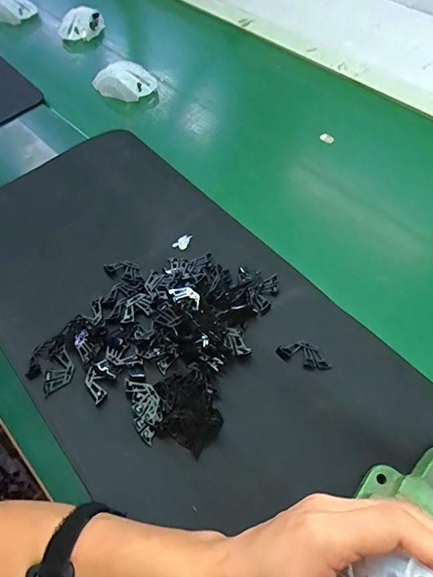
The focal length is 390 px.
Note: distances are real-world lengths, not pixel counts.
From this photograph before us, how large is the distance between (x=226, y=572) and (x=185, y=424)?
141 mm

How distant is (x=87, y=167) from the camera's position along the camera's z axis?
565 mm

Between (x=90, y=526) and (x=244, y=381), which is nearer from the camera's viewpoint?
(x=90, y=526)

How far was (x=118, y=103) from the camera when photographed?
65.1 centimetres

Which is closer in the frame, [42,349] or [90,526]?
[90,526]

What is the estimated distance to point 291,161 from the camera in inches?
41.23

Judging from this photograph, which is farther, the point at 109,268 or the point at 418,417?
the point at 109,268

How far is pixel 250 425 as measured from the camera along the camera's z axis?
0.37 m

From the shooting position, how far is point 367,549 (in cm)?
19.5

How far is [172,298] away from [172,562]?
0.24 meters

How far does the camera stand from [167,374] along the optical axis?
0.39 metres

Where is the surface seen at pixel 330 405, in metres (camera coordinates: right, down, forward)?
(0.108, 0.111, 0.371)

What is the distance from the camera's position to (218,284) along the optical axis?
43.1 centimetres

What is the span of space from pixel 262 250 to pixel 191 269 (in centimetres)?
8.6

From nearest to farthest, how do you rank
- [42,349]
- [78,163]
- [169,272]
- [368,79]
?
[42,349] < [169,272] < [78,163] < [368,79]

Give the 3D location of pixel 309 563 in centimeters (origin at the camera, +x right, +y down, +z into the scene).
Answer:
(4.7, 13.7, 19.5)

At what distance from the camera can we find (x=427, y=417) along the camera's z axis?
0.36 metres

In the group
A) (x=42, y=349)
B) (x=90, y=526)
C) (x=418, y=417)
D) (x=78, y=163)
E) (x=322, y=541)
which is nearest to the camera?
(x=322, y=541)

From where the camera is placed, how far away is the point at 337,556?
0.639ft

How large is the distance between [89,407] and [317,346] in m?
0.23

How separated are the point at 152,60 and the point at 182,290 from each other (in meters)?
1.05

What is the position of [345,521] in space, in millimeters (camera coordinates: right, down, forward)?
(66, 120, 201)

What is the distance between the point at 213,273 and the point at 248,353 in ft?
0.34
